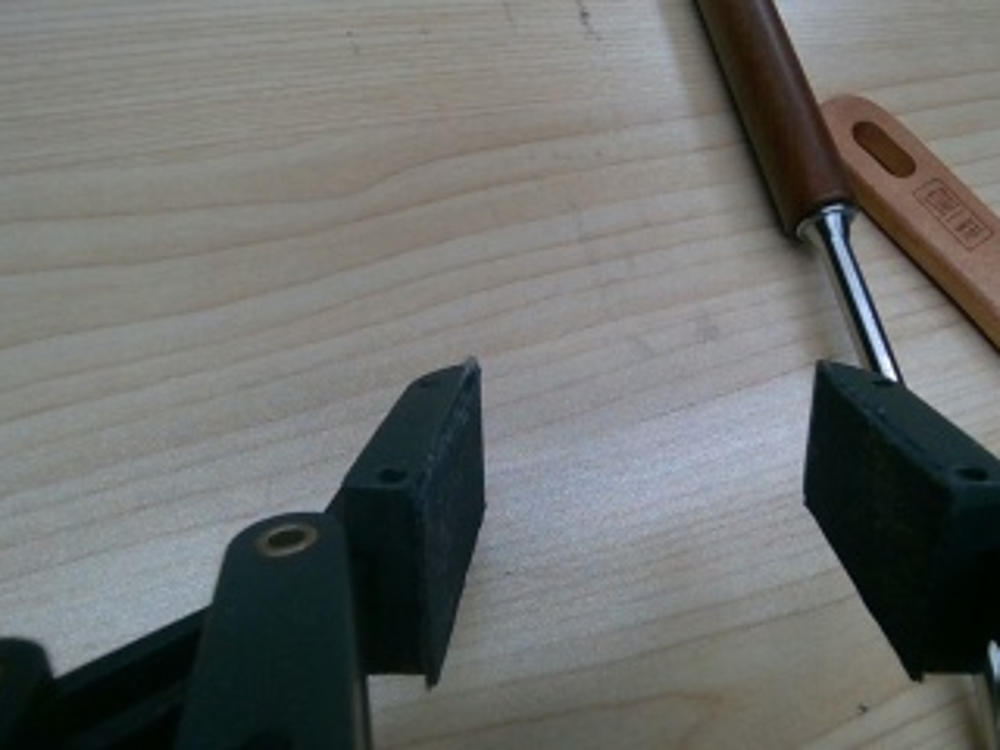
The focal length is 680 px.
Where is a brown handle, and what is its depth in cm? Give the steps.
Pixel: (782, 92)
Edges: (741, 118), (811, 91)
Size in the image = √((811 − 741)² + (118 − 91)²) = 75 px
Physical size ≈ 1.8 cm
Distance from the camera = focal length × physical size / size in the image = 680 × 1.8 / 75 = 16.3 cm
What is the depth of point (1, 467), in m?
0.123
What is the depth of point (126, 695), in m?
0.061
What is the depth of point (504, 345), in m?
0.146
